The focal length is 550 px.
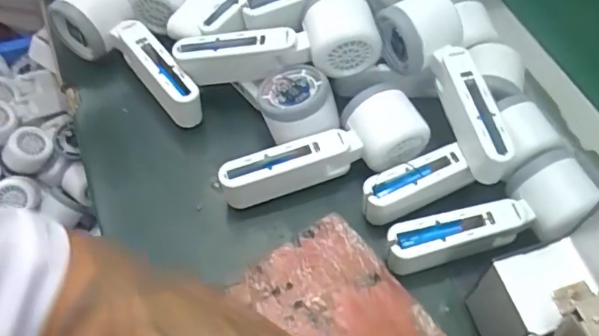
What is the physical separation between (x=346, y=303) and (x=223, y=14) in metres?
0.256

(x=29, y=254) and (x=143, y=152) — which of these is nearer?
(x=29, y=254)

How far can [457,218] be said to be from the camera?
39.3 centimetres

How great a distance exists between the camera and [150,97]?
1.585 feet

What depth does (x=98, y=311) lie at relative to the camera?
26.0 cm

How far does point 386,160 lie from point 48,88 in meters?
0.691

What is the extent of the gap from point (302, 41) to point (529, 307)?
0.265 meters

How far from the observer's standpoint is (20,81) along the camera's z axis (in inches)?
36.06

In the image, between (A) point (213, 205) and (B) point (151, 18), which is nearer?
(A) point (213, 205)

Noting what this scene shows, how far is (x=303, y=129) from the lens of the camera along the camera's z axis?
0.434m

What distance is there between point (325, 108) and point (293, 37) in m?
0.067

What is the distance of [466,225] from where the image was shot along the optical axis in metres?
0.393

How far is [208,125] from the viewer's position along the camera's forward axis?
1.586 feet

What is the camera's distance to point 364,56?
442 millimetres

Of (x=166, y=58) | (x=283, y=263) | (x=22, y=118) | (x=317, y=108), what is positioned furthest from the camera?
(x=22, y=118)

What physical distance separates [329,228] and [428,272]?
89 mm

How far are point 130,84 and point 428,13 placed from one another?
0.264m

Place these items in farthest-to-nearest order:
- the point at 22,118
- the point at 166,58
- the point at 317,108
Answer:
the point at 22,118 → the point at 166,58 → the point at 317,108

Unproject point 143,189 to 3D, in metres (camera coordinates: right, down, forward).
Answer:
(-0.130, 0.018, 0.478)

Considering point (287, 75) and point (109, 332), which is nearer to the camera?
point (109, 332)

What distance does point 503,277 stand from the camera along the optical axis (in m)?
0.335

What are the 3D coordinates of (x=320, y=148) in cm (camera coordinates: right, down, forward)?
(1.7, -1.6, 42.2)

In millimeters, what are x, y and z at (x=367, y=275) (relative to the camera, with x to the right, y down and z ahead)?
(46, 73, 371)
